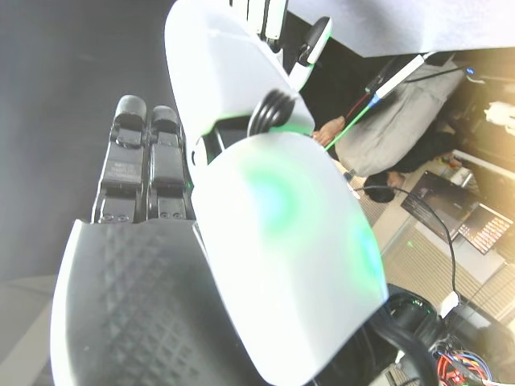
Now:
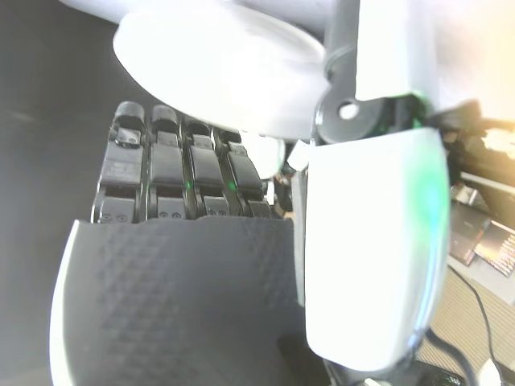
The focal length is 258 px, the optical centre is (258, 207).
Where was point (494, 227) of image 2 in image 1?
[481, 209]
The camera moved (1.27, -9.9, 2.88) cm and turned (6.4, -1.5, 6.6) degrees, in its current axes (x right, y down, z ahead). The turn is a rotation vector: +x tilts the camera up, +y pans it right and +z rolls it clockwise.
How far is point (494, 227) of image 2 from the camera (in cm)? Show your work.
In image 1: (481, 209)
Lens distortion: too large to triangulate
Depth ≈ 143.4 cm
